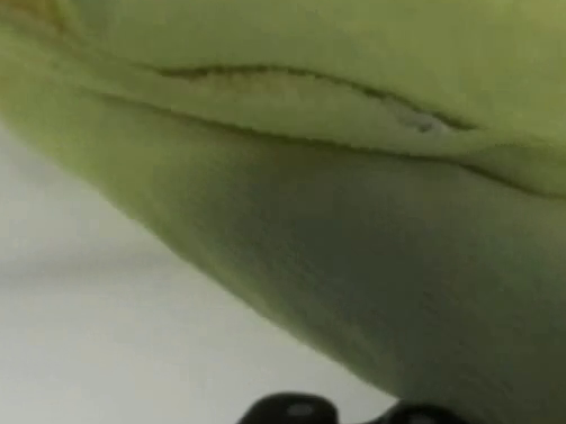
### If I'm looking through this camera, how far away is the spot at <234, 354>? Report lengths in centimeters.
24.7

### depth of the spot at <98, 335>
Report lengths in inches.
9.4

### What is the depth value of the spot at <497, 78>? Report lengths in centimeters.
19.3

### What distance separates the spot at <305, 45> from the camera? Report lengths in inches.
7.4

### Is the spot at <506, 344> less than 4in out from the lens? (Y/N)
N.

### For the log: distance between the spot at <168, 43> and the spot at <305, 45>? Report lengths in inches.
1.2

